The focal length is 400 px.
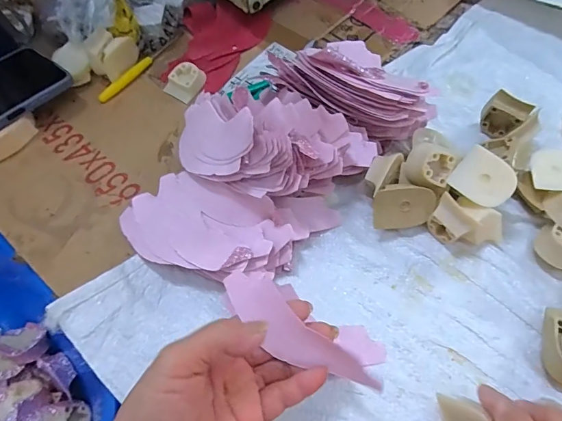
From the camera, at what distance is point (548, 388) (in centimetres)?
30.8

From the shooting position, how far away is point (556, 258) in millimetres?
343

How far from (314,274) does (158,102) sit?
26.7cm

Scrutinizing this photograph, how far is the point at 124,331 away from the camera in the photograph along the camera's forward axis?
13.19 inches

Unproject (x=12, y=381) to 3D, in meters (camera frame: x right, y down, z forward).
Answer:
(-0.300, 0.192, 0.470)

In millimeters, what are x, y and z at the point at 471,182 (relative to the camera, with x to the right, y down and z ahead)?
(168, -25, 346)

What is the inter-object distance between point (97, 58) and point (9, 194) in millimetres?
167

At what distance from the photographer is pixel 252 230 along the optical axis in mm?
357

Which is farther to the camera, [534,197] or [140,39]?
[140,39]

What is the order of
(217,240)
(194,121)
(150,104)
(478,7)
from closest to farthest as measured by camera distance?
(217,240) → (194,121) → (150,104) → (478,7)

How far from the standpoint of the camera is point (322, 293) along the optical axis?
0.355 m

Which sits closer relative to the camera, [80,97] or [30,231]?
[30,231]

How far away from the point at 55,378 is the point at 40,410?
33 mm

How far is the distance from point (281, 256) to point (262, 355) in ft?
0.310

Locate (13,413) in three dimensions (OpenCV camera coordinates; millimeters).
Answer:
(-280, 214, 440)

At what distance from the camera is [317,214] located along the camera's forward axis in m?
0.383

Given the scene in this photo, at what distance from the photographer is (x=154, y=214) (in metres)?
0.364

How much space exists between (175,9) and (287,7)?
14.1 centimetres

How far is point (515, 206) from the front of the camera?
1.240ft

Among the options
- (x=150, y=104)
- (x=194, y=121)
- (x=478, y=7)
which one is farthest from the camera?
(x=478, y=7)

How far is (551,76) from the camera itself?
46.2 centimetres

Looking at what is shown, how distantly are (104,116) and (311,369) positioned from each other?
0.354 meters

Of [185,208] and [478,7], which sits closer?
[185,208]
